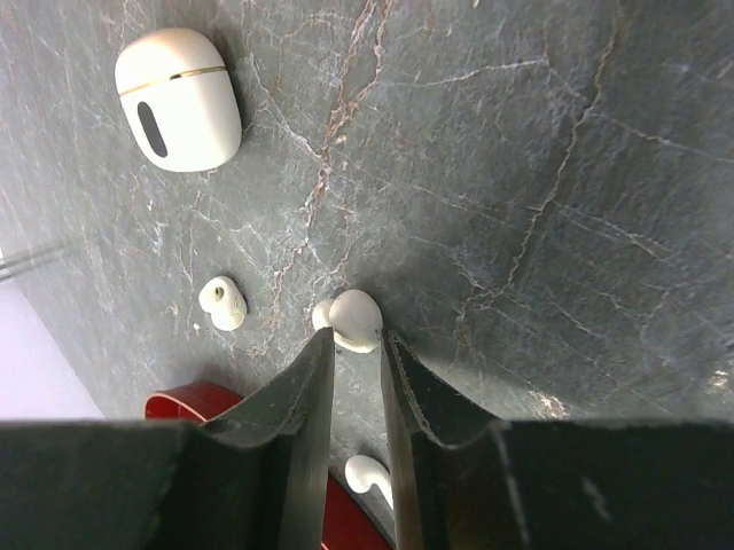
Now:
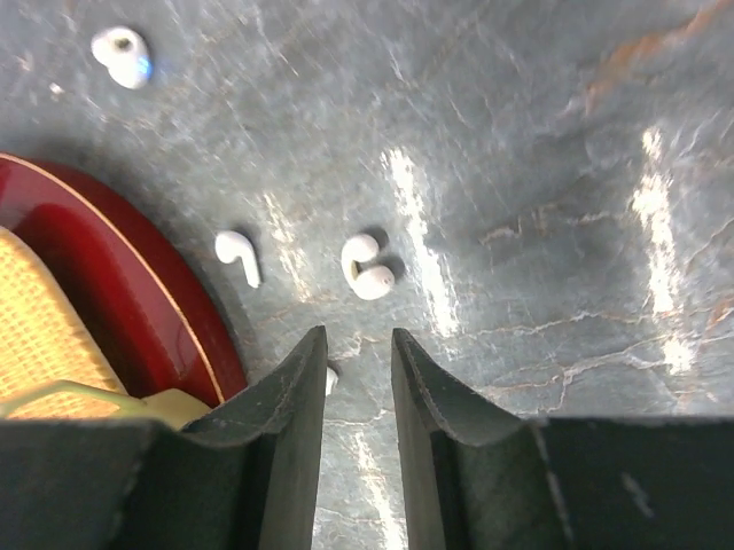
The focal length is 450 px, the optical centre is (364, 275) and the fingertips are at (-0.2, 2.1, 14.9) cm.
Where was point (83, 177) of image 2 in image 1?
[232, 396]
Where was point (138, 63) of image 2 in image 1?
[232, 306]
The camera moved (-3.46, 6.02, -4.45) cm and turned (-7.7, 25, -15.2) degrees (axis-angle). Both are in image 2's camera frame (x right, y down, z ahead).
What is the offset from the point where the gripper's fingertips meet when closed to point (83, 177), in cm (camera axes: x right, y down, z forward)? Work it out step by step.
Same point in image 1: (232, 396)
Lens distortion: small
Corrected for the turn = (232, 396) rotated by (7.7, -25, 15.2) degrees = (-52, 279)
Disparity in x = -52 - 83 = -135 px
Pixels from centre = -52 - 364 = -416 px
Depth = (focal length * move right - pixels from centre * move ahead) / disparity = (450 * (-3.46) - (-416) * (-4.45)) / (-135) = (-1557 - 1851.2) / (-135) = -3408.2 / (-135) = 25.2 cm
Right of the camera: about -16.0 cm
Down from the camera: about -5.6 cm
From the fingertips = (right, down, depth) - fingertips = (-16.0, -5.6, 25.2) - (-0.2, 2.1, 14.9) = (-15.8, -7.7, 10.3) cm
Between the fingers? no
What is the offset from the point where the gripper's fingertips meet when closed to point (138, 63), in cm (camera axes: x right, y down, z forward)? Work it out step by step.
Same point in image 1: (232, 306)
Lens distortion: small
Corrected for the turn = (232, 306) rotated by (7.7, -25, 15.2) degrees = (-27, 168)
Disparity in x = -27 - 138 = -165 px
Pixels from centre = -27 - 364 = -391 px
Depth = (focal length * move right - pixels from centre * move ahead) / disparity = (450 * (-3.46) - (-391) * (-4.45)) / (-165) = (-1557 - 1739.95) / (-165) = -3296.95 / (-165) = 20.0 cm
Right of the camera: about -10.2 cm
Down from the camera: about -9.6 cm
From the fingertips = (right, down, depth) - fingertips = (-10.2, -9.6, 20.0) - (-0.2, 2.1, 14.9) = (-10.0, -11.7, 5.1) cm
Between the fingers? no
